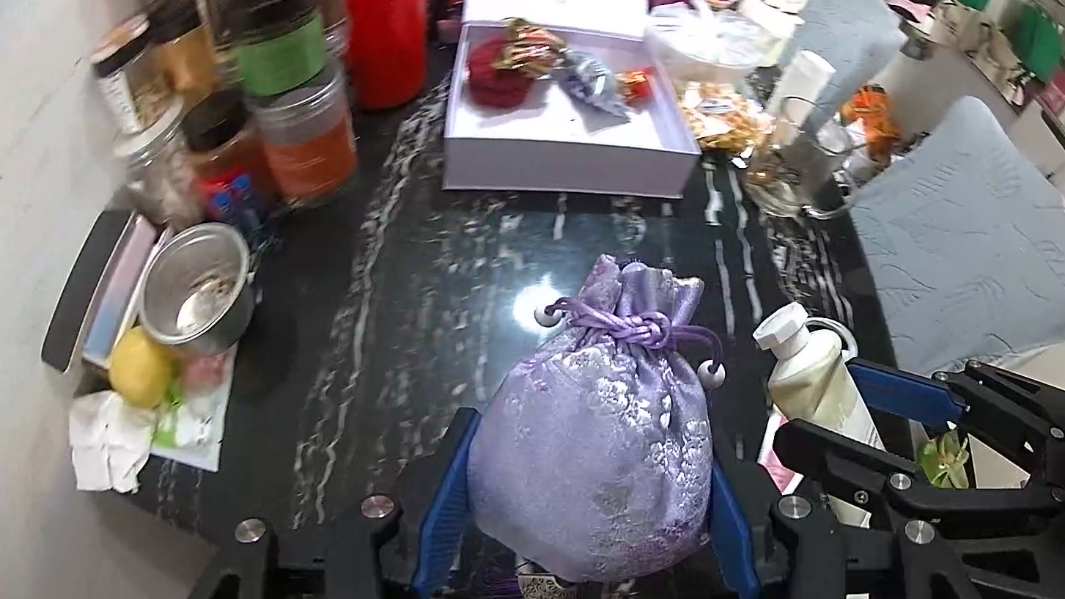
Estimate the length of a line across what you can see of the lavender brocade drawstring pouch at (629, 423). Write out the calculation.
True span ~ 5.0 cm
Edge pixels: (488, 406), (710, 433)
Apparent span = sqrt((710 - 488)**2 + (433 - 406)**2) = 224 px
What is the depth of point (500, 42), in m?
0.44
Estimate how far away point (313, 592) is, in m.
0.06
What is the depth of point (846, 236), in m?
0.47
